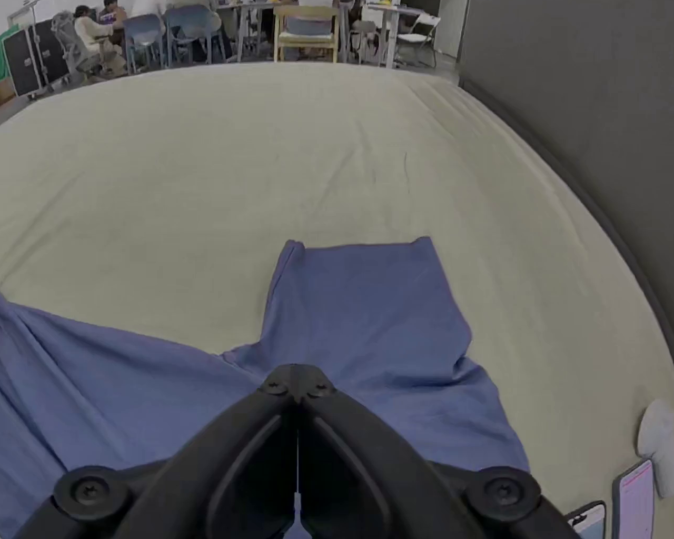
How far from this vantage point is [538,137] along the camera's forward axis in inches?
23.16

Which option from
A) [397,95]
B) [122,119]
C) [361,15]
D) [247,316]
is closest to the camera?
[247,316]

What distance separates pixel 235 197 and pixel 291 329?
0.203 m

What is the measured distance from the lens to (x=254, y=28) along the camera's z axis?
3.139 metres

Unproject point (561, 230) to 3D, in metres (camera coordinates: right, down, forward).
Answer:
(0.359, -0.052, 0.395)

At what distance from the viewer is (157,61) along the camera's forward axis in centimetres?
265.7

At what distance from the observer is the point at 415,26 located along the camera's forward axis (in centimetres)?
333.2

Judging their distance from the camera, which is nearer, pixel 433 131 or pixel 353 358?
pixel 353 358

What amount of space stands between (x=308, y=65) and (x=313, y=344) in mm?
1035

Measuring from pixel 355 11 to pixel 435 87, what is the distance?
9.623ft

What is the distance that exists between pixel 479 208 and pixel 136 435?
47.3 cm

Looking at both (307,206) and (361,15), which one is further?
(361,15)

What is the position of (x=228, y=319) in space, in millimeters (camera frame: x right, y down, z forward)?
(-94, 46, 251)

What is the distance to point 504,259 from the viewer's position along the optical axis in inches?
13.39

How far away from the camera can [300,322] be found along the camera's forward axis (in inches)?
10.13

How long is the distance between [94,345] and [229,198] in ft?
0.785

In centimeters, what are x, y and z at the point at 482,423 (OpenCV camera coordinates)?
(12.4, 12.8, 21.4)

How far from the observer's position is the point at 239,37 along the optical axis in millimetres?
2459

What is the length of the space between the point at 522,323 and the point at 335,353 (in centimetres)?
20.2

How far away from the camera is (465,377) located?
0.239 meters

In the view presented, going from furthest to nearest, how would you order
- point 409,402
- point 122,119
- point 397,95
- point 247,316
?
point 397,95 → point 122,119 → point 247,316 → point 409,402

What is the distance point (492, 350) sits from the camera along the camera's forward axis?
0.259 m

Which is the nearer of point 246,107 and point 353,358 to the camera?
point 353,358
